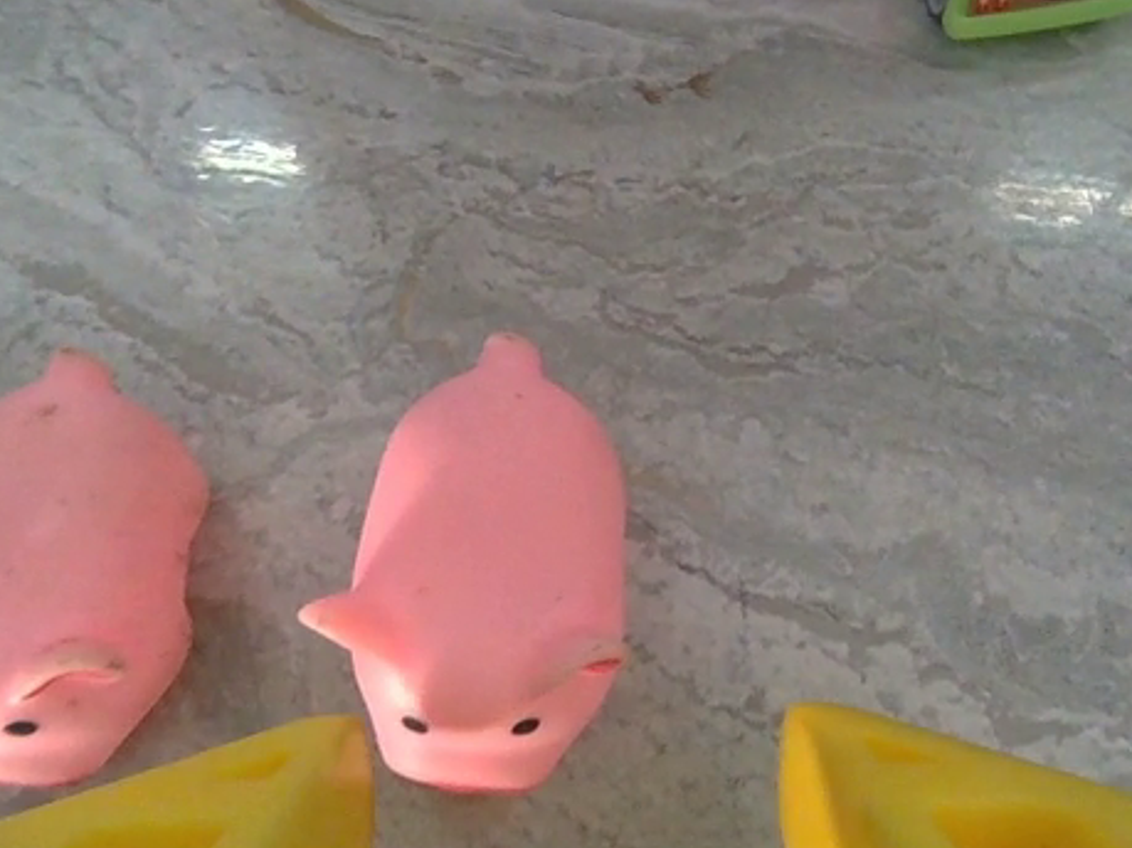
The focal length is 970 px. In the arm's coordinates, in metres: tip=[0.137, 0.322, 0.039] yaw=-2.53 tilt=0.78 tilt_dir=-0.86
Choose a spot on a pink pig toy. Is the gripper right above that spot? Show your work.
Pink pig toy: at (33, 624)
Going straight down, the gripper lands at: (588, 753)
Error right in the image ≈ -0.057 m
Error up in the image ≈ 0.014 m
Image right, in the arm's axes = (cos(yaw), sin(yaw)) = (cos(-2.53), sin(-2.53)) = (-0.819, -0.574)
Image up, in the arm's axes = (-sin(yaw), cos(yaw)) = (0.574, -0.819)
Move = error right * image right + error up * image up = -0.057 * (-0.819, -0.574) + 0.014 * (0.574, -0.819) = (0.055, 0.021) m
Target = tip + move = (0.137, 0.322) + (0.055, 0.021) = (0.192, 0.343) m
Distance to move = sqrt(0.055^2 + 0.021^2) = 0.059 m
Lined up (within 0.02 m)? 0.059 >= 0.02, so no
